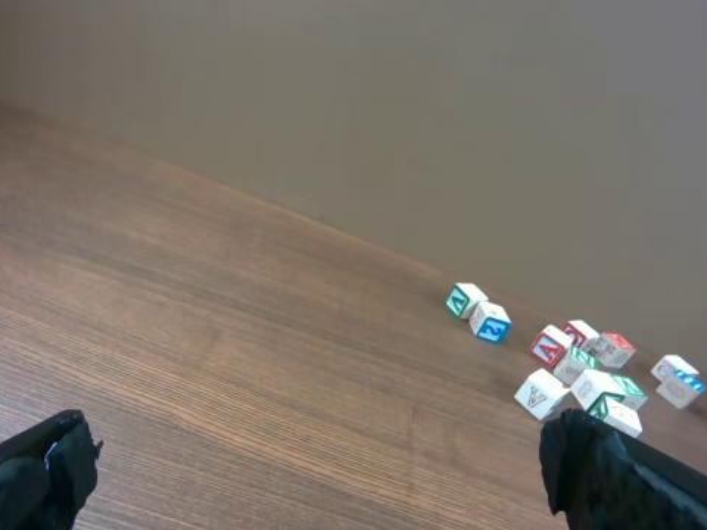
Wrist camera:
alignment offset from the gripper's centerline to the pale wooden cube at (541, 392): 19.3 cm to the right, 21.5 cm down.
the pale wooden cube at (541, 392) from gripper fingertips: 38.9 cm.
